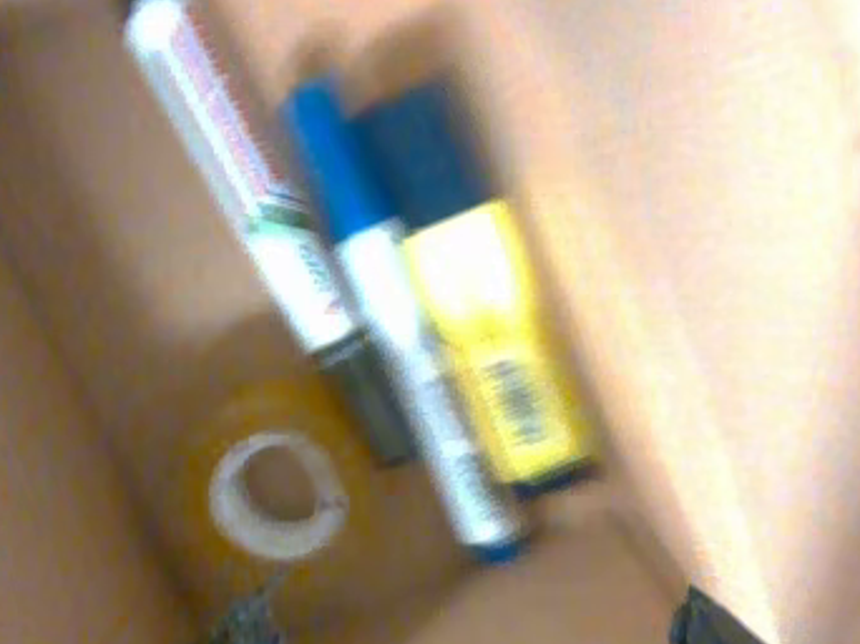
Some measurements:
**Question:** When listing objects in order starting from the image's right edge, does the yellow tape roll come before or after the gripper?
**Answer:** after

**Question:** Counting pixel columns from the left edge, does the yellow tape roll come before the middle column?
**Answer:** yes

